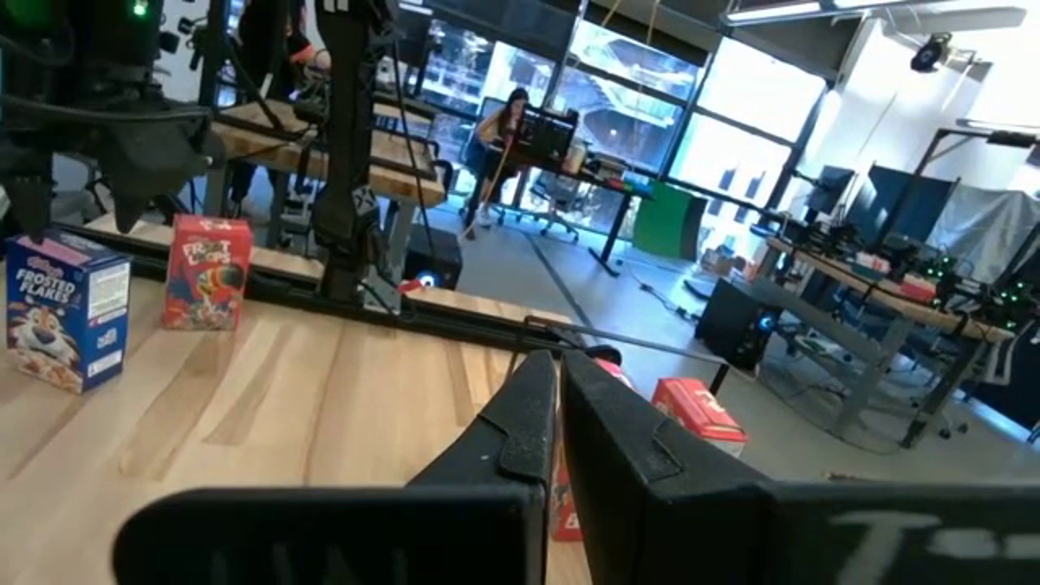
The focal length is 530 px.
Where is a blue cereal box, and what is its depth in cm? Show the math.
Position in the image: (67, 273)
Edge pixels: (68, 234), (68, 389)
Size in the image = 389 - 234 = 155 px
Actual size: about 12.8 cm
Distance = focal length * actual size / size in the image = 530 * 12.8 / 155 = 43.8 cm
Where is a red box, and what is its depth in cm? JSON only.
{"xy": [212, 249], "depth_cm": 55.6}
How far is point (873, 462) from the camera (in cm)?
276.3
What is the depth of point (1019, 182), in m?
3.338
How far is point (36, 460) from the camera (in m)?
0.376
